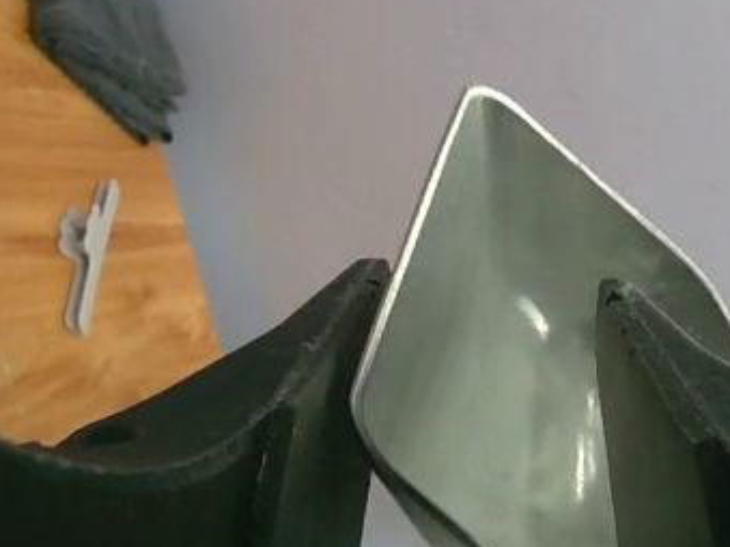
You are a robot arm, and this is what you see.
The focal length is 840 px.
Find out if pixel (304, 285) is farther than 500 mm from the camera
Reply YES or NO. YES.
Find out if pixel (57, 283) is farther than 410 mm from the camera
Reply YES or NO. YES.
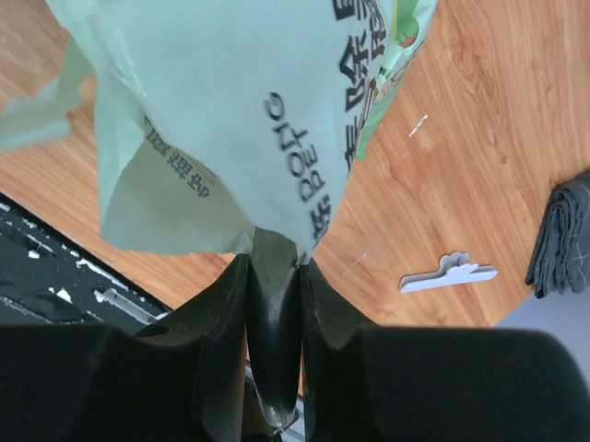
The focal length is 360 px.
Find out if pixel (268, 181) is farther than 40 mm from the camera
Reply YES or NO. YES.
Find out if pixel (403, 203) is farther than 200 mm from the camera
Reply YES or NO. YES.
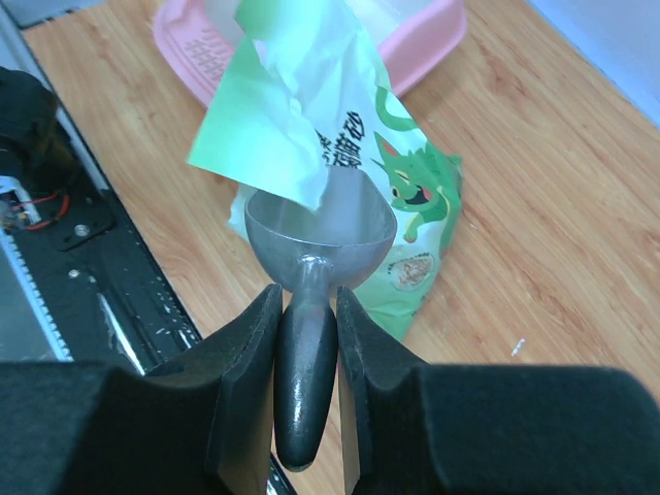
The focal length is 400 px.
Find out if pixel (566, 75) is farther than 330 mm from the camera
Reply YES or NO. YES.
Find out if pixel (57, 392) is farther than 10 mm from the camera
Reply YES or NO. YES.
